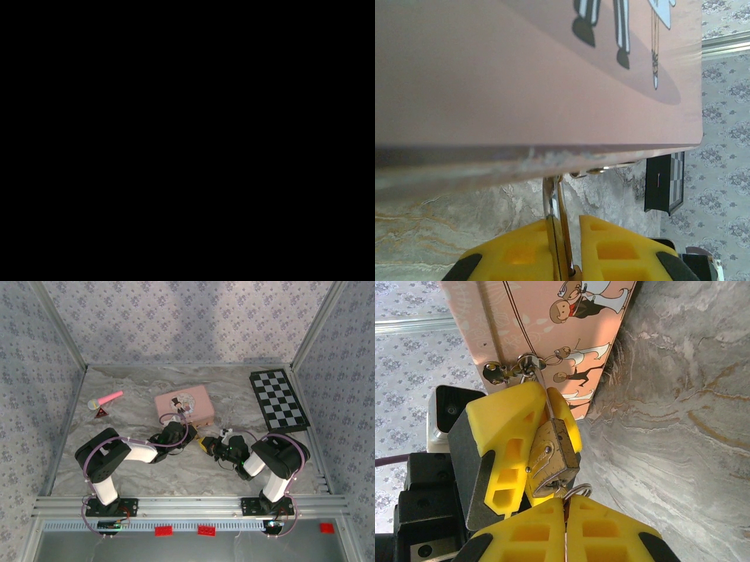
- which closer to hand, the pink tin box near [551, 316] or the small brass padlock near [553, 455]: the small brass padlock
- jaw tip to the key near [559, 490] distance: 2 cm
